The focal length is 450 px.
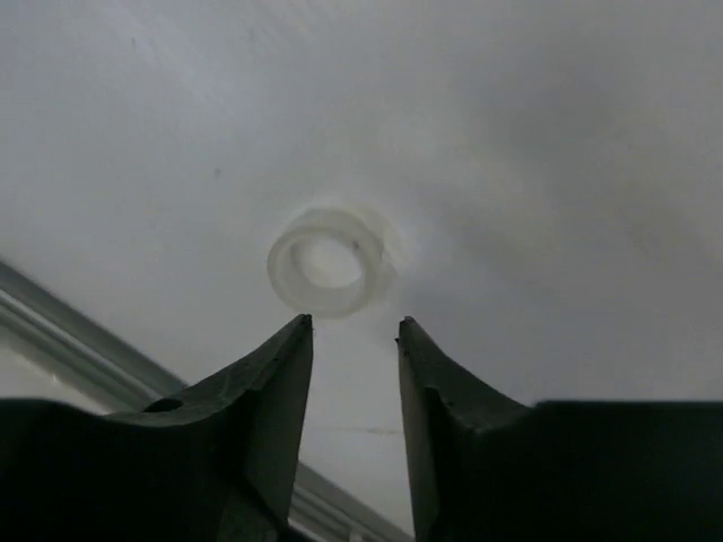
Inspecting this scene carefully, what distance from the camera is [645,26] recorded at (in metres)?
0.150

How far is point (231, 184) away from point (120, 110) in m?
0.057

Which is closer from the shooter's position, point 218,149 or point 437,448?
point 437,448

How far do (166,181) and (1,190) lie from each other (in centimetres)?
9.6

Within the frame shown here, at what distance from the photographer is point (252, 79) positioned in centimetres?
17.9

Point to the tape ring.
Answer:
(330, 263)

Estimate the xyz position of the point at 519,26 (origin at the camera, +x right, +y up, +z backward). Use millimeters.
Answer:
(52, 86, -156)

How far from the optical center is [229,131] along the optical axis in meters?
0.192

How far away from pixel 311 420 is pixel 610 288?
0.193m

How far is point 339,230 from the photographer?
0.210 meters

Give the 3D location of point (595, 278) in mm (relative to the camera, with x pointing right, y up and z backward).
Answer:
(103, -5, -202)

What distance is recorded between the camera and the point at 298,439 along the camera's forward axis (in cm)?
12.7

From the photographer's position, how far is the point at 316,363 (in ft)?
0.845

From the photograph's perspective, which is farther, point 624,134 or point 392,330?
point 392,330

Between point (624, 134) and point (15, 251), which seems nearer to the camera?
point (624, 134)

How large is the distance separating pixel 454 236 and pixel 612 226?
67 mm

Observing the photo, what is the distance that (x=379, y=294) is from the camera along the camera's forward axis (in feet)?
0.739

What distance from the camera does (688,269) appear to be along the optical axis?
19.3 cm
